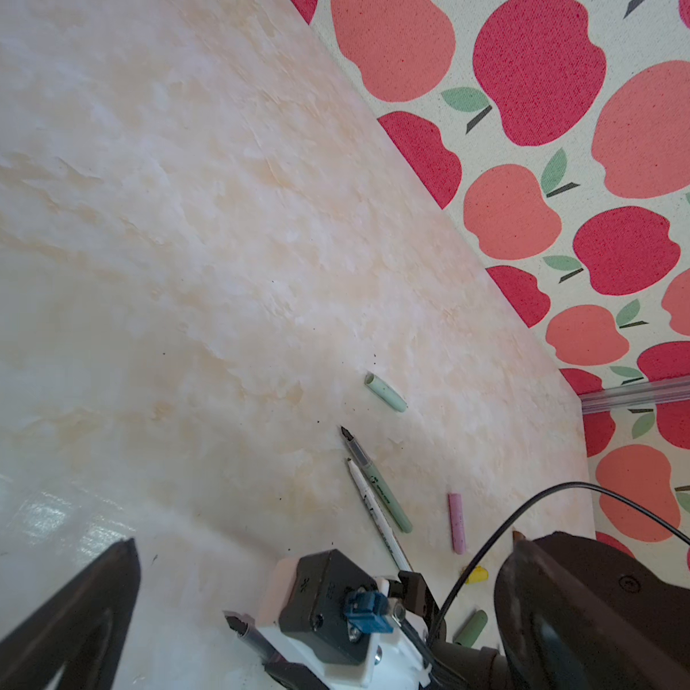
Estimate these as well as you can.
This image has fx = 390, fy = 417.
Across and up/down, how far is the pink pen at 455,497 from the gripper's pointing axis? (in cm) Right: 15.6 cm, down: 26.4 cm
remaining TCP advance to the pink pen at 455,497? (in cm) Around 25.6 cm
